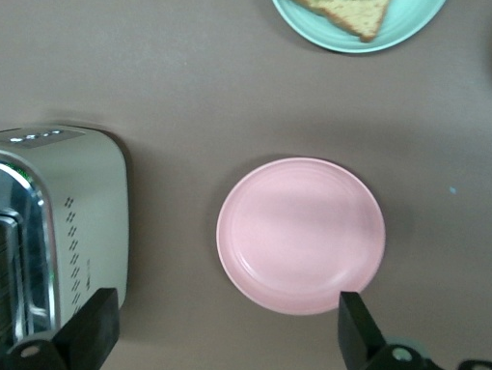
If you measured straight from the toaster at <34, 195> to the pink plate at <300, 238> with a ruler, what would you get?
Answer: 29.7 cm
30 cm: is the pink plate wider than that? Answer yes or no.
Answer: no
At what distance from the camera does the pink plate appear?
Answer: 46.6 cm
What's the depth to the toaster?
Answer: 28.9 cm
